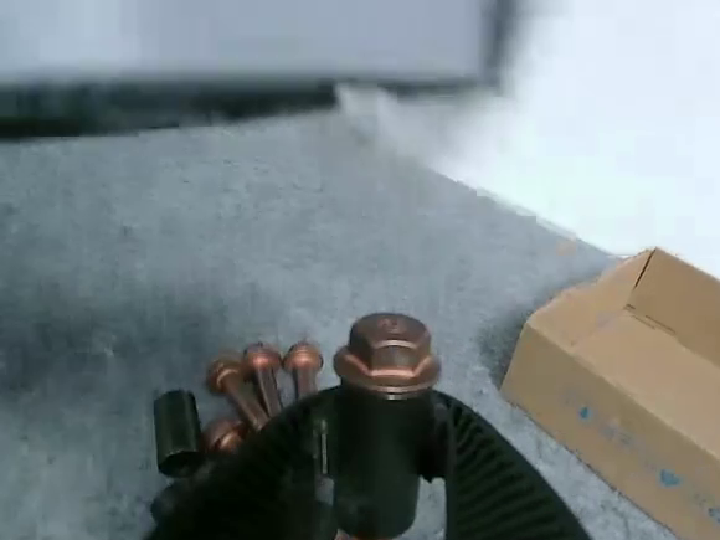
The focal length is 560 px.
1. Which is nearest the camera out of the black sleeve at 375,474 and the spare sleeve at 178,432? Answer in a sentence.
Of the black sleeve at 375,474 and the spare sleeve at 178,432, the camera is closer to the black sleeve.
2. How much distance separates the camera from the copper bolt at 391,351? Report lengths in centimeters. Roughly is fine. Answer in a sentence.
From where the picture was taken, the copper bolt at 391,351 is about 10 centimetres away.
